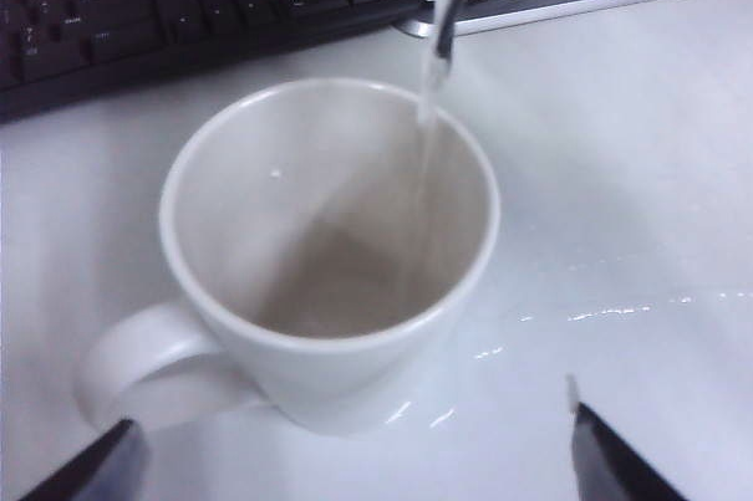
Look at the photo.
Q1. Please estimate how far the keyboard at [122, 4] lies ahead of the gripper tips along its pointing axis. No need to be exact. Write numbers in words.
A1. two hundred sixty-nine millimetres

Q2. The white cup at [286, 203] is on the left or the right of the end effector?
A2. left

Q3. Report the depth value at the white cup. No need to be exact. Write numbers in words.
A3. one hundred ninety-five millimetres

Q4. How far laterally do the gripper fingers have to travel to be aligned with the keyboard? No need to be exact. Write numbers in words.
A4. left one hundred fifty-five millimetres

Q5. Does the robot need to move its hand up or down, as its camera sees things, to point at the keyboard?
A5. up

